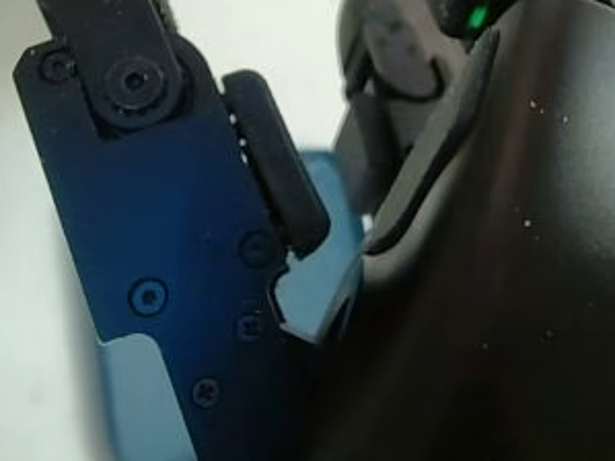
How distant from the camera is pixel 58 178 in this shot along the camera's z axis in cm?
7.3

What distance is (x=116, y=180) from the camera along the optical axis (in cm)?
7.3

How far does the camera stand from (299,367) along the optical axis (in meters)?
0.072

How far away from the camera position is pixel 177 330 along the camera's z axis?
72mm

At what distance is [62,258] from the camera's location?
0.303m

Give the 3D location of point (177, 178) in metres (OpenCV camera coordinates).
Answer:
(-0.015, -0.006, 0.074)

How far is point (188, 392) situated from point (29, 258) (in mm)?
245

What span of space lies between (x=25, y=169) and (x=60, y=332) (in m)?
0.076

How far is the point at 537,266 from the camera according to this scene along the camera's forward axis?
59 mm

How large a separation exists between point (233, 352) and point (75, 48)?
0.133 feet

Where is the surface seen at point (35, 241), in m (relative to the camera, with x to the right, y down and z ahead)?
(-0.124, 0.004, 0.294)

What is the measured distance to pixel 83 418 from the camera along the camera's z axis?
0.302m

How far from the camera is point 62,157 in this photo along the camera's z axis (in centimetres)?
7.3

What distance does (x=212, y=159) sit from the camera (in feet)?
0.244

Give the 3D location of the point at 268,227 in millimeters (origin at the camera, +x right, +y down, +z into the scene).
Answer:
(-5, 0, 74)

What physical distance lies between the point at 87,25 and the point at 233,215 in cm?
2.9

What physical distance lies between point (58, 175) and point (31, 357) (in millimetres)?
240
